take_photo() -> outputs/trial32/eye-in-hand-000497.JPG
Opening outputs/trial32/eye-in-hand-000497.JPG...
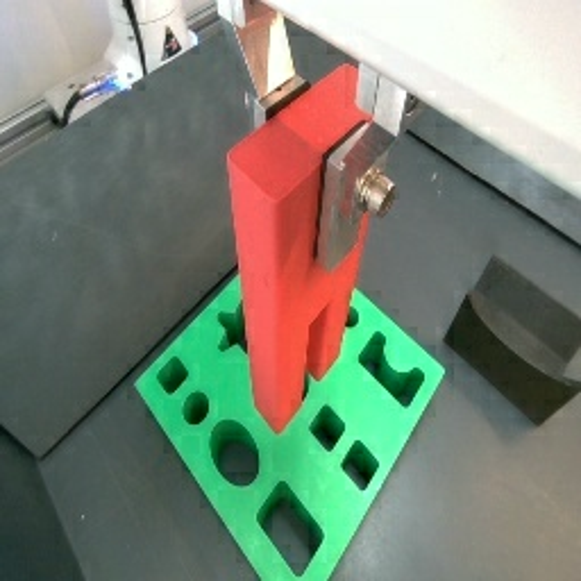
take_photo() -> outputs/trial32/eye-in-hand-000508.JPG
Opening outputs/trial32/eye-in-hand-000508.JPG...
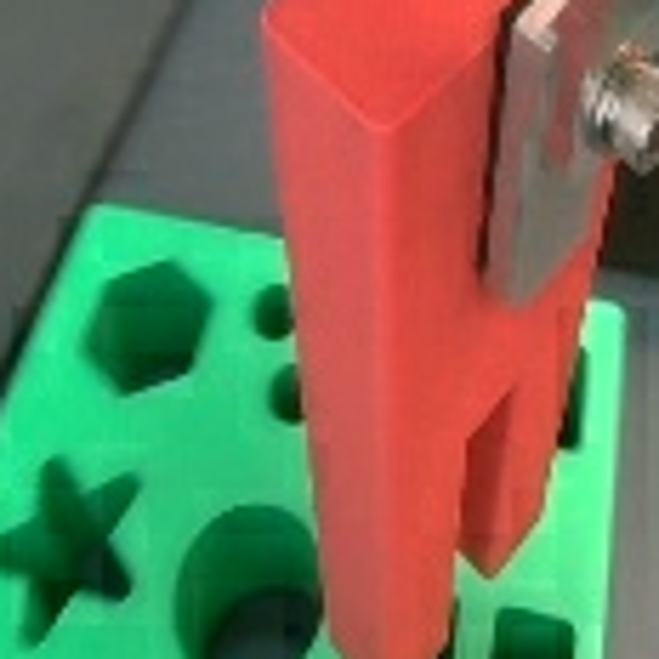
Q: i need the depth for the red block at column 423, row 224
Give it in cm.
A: 12.2 centimeters.
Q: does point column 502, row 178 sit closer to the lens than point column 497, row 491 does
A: Yes.
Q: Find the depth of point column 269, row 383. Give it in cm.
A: 34.5 centimeters.
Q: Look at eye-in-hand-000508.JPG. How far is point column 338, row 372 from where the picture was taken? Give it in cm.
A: 14.9 centimeters.
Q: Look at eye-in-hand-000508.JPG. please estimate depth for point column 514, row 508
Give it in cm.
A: 22.0 centimeters.
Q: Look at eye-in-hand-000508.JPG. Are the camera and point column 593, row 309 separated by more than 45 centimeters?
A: No.
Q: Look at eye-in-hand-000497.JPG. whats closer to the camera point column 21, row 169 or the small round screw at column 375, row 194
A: The small round screw at column 375, row 194.
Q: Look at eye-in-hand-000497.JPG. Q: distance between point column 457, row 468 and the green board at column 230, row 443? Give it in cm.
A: 24.1 centimeters.
